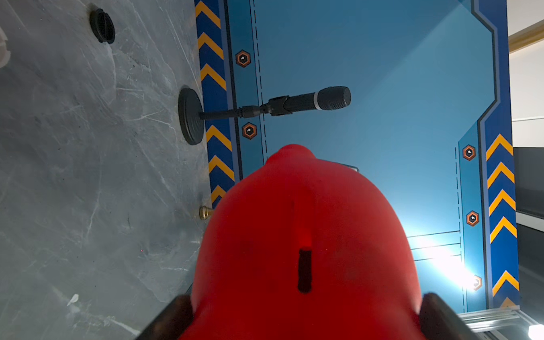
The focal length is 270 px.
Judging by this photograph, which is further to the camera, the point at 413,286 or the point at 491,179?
the point at 491,179

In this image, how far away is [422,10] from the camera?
2.434 ft

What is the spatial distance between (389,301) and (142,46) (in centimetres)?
48.5

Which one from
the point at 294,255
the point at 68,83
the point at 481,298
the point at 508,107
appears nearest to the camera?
the point at 294,255

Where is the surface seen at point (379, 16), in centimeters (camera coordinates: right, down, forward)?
(32.5, -43.2, 75.3)

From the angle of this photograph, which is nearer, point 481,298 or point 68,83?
point 68,83

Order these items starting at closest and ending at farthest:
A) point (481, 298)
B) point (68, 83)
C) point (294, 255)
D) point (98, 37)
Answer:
point (294, 255) < point (68, 83) < point (98, 37) < point (481, 298)

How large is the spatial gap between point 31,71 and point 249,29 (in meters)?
0.625

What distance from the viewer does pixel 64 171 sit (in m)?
0.286

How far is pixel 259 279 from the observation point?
0.087 m

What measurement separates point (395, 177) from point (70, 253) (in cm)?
75.8

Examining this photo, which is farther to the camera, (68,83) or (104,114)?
(104,114)

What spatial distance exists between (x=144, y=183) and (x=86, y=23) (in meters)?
0.200

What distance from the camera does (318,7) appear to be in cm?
76.4

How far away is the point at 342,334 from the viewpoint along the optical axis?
75 millimetres

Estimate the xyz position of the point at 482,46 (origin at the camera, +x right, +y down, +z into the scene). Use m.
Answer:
(0.655, -0.360, 0.738)

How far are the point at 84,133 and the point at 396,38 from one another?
795mm

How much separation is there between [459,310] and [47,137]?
106.7 cm

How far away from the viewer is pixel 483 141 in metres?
0.761

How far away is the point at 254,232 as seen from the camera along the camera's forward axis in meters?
0.095

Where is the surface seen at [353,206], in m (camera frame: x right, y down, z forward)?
(0.031, 0.013, 0.098)

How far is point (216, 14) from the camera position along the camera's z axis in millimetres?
789

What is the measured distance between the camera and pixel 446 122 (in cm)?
76.4
